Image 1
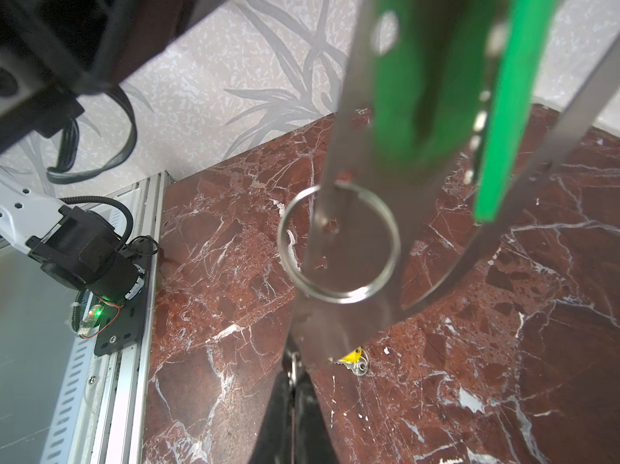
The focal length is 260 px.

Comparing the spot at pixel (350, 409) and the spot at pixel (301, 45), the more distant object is the spot at pixel (301, 45).
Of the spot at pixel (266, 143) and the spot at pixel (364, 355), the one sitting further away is the spot at pixel (266, 143).
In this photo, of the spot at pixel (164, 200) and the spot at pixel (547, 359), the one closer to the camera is the spot at pixel (547, 359).
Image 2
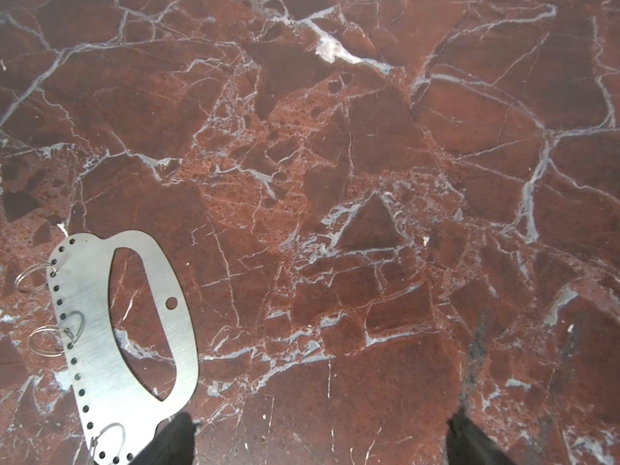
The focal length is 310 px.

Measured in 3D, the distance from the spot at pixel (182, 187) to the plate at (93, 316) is 10 centimetres.
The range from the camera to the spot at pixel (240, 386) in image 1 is 29 centimetres.
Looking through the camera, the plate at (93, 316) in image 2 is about 21 centimetres away.
